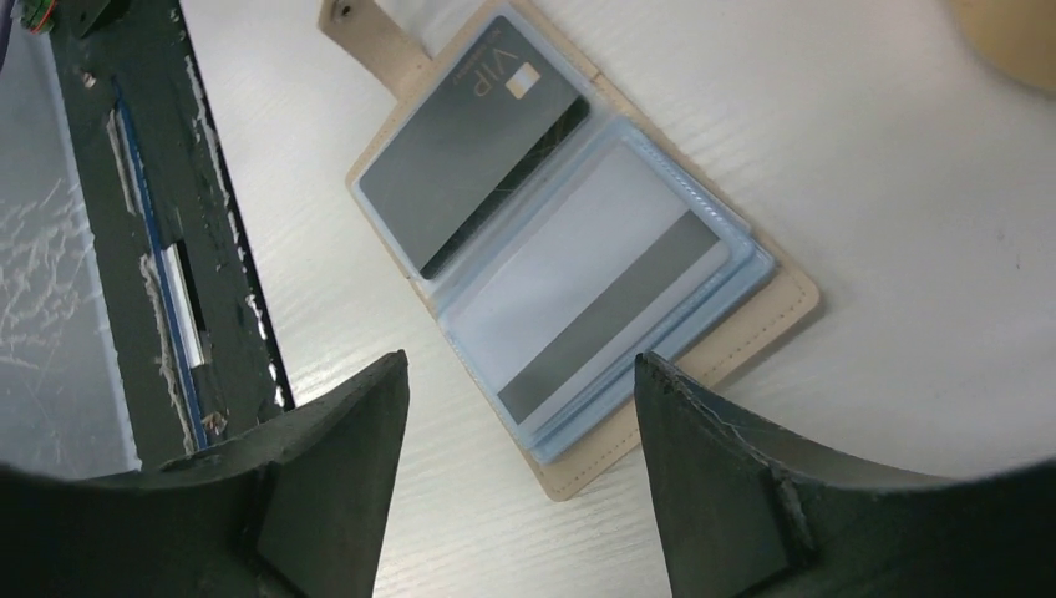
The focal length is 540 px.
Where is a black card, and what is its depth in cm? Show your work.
Position in the image: (499, 112)
Opposite edges: (387, 227), (546, 61)
Apparent size = √((546 - 387)² + (227 - 61)²) = 230 px
Real size ≈ 8.5 cm
Distance = focal length × real size / apparent size = 540 × 8.5 / 230 = 20.0 cm
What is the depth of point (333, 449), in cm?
8.9
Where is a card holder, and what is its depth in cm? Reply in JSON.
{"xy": [573, 442], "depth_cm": 17.0}
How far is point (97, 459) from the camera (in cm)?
30.5
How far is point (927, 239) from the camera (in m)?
0.137
